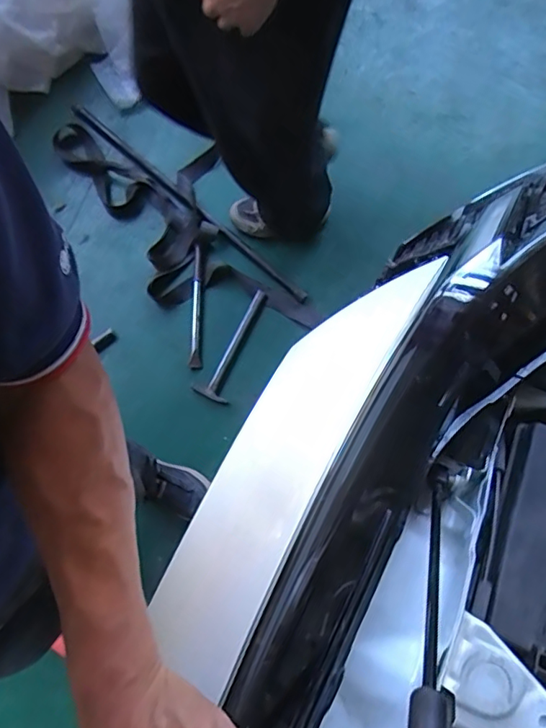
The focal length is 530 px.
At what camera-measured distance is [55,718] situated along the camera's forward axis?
3.931 feet

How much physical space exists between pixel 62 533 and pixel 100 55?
68.20 inches

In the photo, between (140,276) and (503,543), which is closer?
(503,543)

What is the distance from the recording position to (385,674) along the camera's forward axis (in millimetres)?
433

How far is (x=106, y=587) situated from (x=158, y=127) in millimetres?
1550

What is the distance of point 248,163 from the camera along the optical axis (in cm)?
96.4

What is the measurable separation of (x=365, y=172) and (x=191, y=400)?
84.8 centimetres

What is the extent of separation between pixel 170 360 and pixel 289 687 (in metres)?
1.080

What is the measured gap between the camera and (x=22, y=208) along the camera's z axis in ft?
0.987

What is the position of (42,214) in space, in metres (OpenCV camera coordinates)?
(-0.137, -0.089, 0.316)

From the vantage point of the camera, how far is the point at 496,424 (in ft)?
1.622

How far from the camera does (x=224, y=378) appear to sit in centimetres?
137.1

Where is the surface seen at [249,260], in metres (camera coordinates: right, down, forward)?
(-0.065, -0.286, 1.468)

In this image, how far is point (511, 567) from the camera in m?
0.438

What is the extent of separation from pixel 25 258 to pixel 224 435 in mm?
1061

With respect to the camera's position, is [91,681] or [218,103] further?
[218,103]

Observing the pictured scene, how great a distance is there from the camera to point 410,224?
1441 millimetres

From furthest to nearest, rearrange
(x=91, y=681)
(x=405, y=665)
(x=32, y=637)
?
(x=32, y=637) → (x=405, y=665) → (x=91, y=681)

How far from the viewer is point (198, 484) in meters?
1.276

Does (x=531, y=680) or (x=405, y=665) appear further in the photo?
(x=405, y=665)

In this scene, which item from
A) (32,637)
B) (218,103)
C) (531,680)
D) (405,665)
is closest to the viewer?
(531,680)

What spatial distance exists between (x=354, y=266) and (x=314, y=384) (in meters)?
0.858

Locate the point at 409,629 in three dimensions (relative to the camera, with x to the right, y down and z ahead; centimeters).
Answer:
(11.3, 22.0, 43.9)
